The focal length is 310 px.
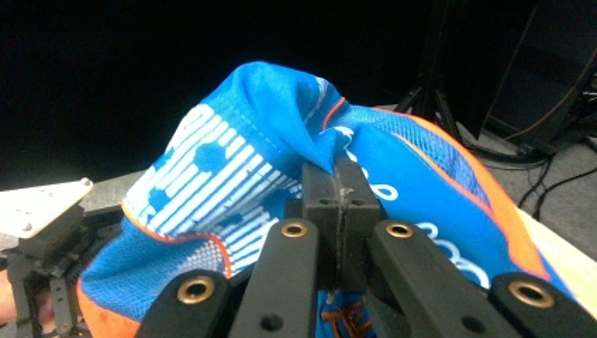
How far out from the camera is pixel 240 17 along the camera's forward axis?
1001 millimetres

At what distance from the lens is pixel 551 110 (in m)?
1.147

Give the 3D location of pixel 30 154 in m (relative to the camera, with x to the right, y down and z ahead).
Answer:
(-0.904, -0.048, 1.026)

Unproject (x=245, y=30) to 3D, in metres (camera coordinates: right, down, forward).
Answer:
(-0.177, -0.469, 1.034)

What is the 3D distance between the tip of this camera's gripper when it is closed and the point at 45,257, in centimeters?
26.1

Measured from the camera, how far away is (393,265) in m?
0.063

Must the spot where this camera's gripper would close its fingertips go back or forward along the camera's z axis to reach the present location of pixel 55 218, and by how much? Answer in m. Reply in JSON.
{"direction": "forward", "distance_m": 0.124}

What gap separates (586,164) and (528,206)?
0.452 m

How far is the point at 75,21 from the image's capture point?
2.784 feet

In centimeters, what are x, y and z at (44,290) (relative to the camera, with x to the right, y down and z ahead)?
(-20.6, 9.9, 24.7)

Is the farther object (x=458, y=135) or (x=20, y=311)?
(x=458, y=135)

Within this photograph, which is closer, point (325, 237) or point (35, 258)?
point (325, 237)

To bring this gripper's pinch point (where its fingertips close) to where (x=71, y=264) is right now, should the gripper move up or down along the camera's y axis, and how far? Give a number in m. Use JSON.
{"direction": "down", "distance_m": 0.076}

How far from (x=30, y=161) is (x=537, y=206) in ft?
6.158

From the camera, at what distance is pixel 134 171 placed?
1.228 meters

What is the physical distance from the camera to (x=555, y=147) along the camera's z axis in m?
1.325

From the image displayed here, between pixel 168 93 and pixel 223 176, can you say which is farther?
pixel 168 93

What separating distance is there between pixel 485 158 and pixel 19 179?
6.167 feet

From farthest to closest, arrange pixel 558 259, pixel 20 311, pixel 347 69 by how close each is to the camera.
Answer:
pixel 347 69 > pixel 558 259 > pixel 20 311

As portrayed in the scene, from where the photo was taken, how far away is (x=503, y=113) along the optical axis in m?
1.314

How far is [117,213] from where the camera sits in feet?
1.027

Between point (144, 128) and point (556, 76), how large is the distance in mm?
1501

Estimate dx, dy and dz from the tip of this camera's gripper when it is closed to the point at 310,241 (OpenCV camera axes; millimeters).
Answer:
(-6, 10, -43)

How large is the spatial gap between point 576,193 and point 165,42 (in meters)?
1.659

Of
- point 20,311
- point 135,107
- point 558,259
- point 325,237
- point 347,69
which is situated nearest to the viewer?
point 325,237

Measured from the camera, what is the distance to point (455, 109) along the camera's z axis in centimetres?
139.4

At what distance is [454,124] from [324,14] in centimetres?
74.4
